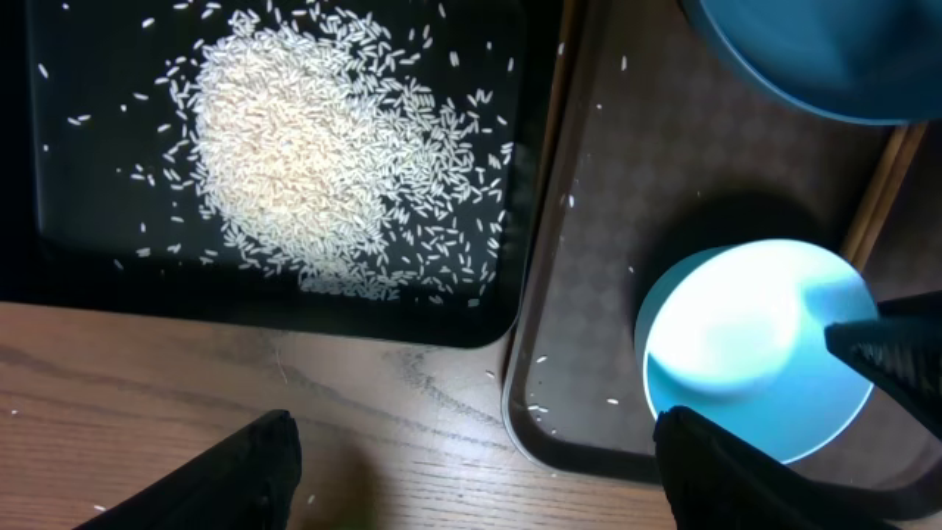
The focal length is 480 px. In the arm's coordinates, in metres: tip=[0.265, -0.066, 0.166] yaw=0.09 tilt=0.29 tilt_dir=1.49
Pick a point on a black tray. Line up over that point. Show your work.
Black tray: pixel (74, 206)
Going straight down, the gripper lands at: (456, 273)
Offset right in the picture ≈ -0.205 m
Offset up in the picture ≈ 0.035 m
Picture right, in the arm's axes = (cos(yaw), sin(yaw)) = (cos(0.09), sin(0.09)) = (0.996, 0.090)
Picture up, in the arm's axes = (-sin(yaw), cos(yaw)) = (-0.090, 0.996)
Move = offset right × picture right + offset up × picture up = -0.205 × (0.996, 0.090) + 0.035 × (-0.090, 0.996) = (-0.207, 0.016) m
Target = tip + move = (0.265, -0.066) + (-0.207, 0.016) = (0.058, -0.050) m
Length of the move = √((-0.207)² + 0.016²) = 0.208 m
Lined up to begin with (within 0.02 m)? 0.208 ≥ 0.02, so no
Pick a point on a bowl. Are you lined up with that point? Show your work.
Bowl: pixel (741, 308)
Going straight down, the gripper lands at: (456, 273)
Offset right in the picture ≈ 0.162 m
Offset up in the picture ≈ -0.018 m
Picture right, in the arm's axes = (cos(yaw), sin(yaw)) = (cos(0.09), sin(0.09)) = (0.996, 0.090)
Picture up, in the arm's axes = (-sin(yaw), cos(yaw)) = (-0.090, 0.996)
Move = offset right × picture right + offset up × picture up = 0.162 × (0.996, 0.090) + (-0.018) × (-0.090, 0.996) = (0.163, -0.003) m
Target = tip + move = (0.265, -0.066) + (0.163, -0.003) = (0.428, -0.069) m
Length of the move = √(0.163² + (-0.003)²) = 0.163 m
Lined up (within 0.02 m)? 0.163 ≥ 0.02, so no
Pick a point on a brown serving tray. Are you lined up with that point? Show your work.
Brown serving tray: pixel (698, 168)
Going straight down, the gripper lands at: (456, 273)
Offset right in the picture ≈ 0.131 m
Offset up in the picture ≈ 0.059 m
Picture right, in the arm's axes = (cos(yaw), sin(yaw)) = (cos(0.09), sin(0.09)) = (0.996, 0.090)
Picture up, in the arm's axes = (-sin(yaw), cos(yaw)) = (-0.090, 0.996)
Move = offset right × picture right + offset up × picture up = 0.131 × (0.996, 0.090) + 0.059 × (-0.090, 0.996) = (0.125, 0.071) m
Target = tip + move = (0.265, -0.066) + (0.125, 0.071) = (0.390, 0.005) m
Length of the move = √(0.125² + 0.071²) = 0.144 m
Lined up (within 0.02 m)? 0.144 ≥ 0.02, so no
